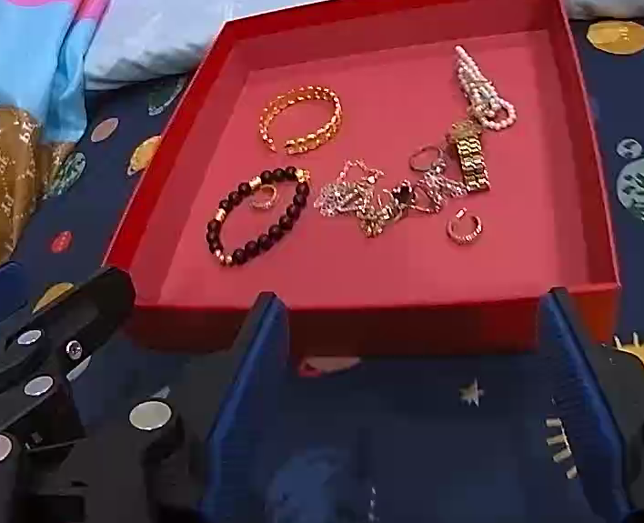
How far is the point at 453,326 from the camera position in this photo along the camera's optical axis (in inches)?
8.49

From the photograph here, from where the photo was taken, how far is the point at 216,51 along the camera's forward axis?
1.247 ft

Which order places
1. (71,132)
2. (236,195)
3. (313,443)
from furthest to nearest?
(71,132) → (236,195) → (313,443)

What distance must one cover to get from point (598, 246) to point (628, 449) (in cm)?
16.3

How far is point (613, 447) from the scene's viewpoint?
0.236 ft

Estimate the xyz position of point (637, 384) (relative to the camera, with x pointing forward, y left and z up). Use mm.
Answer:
(86, -53, -23)

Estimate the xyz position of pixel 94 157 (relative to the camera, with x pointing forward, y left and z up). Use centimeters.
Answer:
(44.5, 19.5, 8.0)

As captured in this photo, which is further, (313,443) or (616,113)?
(616,113)

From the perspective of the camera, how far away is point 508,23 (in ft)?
1.127

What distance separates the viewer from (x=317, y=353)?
260mm

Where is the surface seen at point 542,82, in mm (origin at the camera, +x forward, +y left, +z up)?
(315, -135, 109)

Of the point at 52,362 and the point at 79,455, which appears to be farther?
the point at 52,362

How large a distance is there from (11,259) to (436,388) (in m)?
0.351

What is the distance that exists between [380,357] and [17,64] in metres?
0.418

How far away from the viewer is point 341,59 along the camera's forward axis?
1.277 ft

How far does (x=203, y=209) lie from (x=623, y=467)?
0.311 m

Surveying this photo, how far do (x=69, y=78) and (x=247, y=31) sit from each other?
19.1 cm

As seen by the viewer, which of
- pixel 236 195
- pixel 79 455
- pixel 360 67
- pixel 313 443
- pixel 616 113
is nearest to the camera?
pixel 79 455

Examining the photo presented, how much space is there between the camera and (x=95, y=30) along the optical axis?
494 millimetres

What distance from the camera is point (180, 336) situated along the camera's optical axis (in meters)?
0.273

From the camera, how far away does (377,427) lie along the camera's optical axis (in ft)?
0.772

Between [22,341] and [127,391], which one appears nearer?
[22,341]

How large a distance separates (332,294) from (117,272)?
135mm
